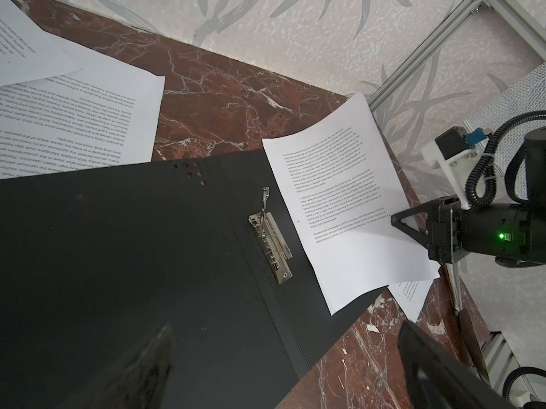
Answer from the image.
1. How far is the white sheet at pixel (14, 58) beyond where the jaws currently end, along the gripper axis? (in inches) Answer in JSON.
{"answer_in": 10}
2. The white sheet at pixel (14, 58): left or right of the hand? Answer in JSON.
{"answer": "left"}
